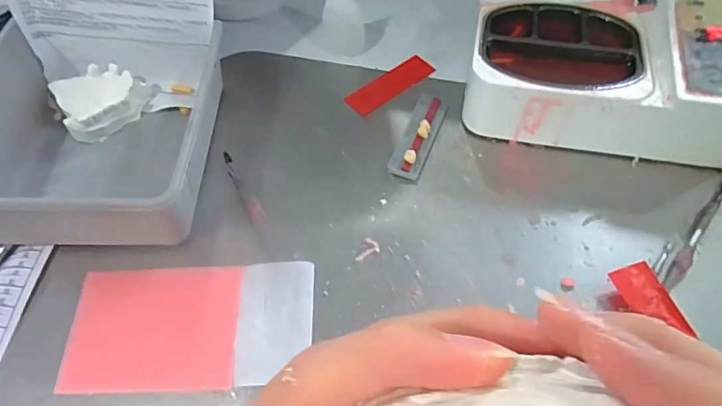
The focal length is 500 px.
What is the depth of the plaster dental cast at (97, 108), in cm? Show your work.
Edge pixels: (48, 91), (160, 91)
Physical span ≈ 8.7 cm
Apparent span = 160 - 48 = 112 px
Distance = focal length * physical span / apparent span = 500 * 8.7 / 112 = 38.8 cm
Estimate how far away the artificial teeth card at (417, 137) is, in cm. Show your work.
Edge pixels: (435, 96), (400, 177)
Physical span ≈ 6.6 cm
Apparent span = sqrt((435 - 400)^2 + (177 - 96)^2) = 88 px
Distance = focal length * physical span / apparent span = 500 * 6.6 / 88 = 37.5 cm
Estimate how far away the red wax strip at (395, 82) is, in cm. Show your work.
Edge pixels: (352, 108), (427, 62)
Physical span ≈ 7.3 cm
Apparent span = sqrt((427 - 352)^2 + (108 - 62)^2) = 88 px
Distance = focal length * physical span / apparent span = 500 * 7.3 / 88 = 41.5 cm
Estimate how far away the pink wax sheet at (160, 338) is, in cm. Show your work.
Edge pixels: (70, 332), (236, 328)
Physical span ≈ 10.1 cm
Apparent span = sqrt((236 - 70)^2 + (332 - 328)^2) = 166 px
Distance = focal length * physical span / apparent span = 500 * 10.1 / 166 = 30.4 cm
